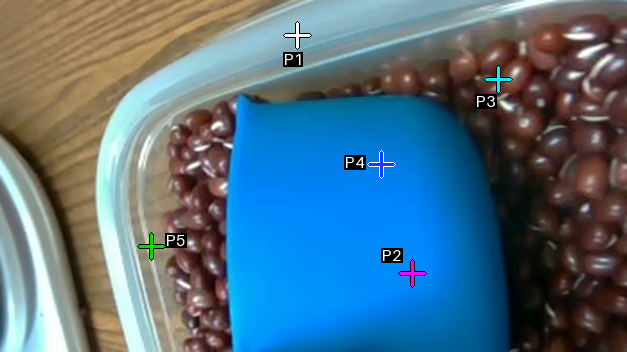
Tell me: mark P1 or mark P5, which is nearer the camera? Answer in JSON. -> {"value": "mark P1"}
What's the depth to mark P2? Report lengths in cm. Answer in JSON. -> {"value_cm": 10.3}
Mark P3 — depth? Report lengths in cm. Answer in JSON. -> {"value_cm": 11.8}
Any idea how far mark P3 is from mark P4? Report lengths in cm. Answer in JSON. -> {"value_cm": 2.9}
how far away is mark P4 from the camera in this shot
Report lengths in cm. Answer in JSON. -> {"value_cm": 11.2}
